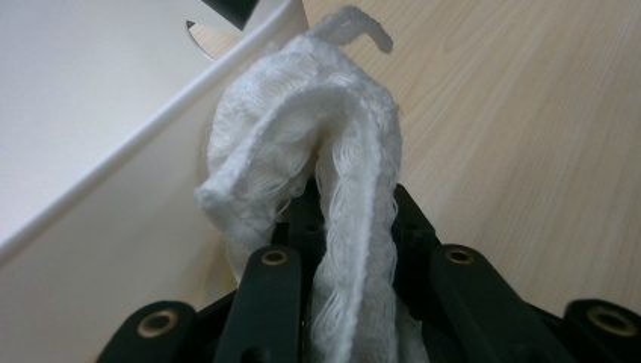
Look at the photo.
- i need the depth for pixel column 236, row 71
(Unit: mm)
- 95 millimetres.
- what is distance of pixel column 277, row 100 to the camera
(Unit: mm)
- 82 millimetres.
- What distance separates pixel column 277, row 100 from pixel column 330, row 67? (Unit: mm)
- 17 millimetres.
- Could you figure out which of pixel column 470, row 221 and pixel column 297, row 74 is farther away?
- Pixel column 470, row 221.
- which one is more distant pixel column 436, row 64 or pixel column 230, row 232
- Pixel column 436, row 64.
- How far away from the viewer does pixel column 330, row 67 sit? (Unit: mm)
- 85 millimetres.
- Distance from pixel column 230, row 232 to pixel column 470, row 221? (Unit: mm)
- 156 millimetres.
